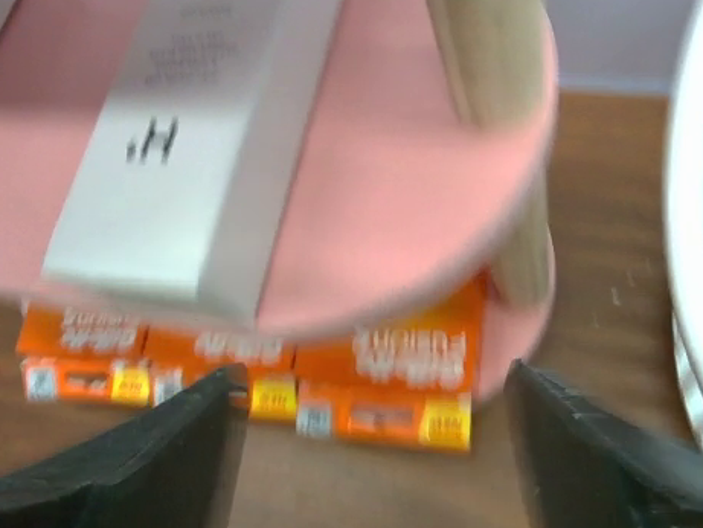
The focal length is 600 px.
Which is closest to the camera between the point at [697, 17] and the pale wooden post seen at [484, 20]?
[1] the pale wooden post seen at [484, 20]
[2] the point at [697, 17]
1
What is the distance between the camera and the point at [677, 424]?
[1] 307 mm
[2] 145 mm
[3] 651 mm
1
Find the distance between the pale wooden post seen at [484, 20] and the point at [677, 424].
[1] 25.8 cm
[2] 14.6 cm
1
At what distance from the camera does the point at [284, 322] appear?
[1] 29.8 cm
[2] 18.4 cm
2
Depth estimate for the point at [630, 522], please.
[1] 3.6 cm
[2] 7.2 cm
2
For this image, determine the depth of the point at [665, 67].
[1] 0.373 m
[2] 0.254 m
1
